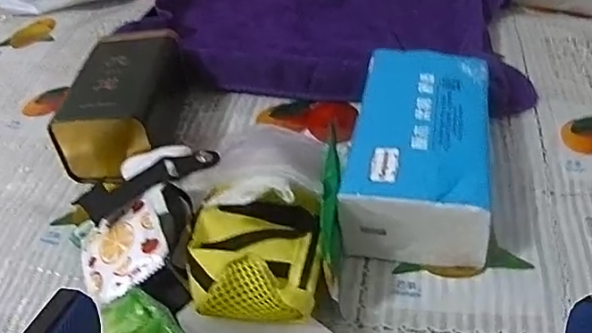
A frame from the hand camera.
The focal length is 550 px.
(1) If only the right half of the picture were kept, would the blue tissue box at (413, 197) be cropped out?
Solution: no
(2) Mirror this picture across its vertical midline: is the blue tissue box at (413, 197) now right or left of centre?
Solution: left
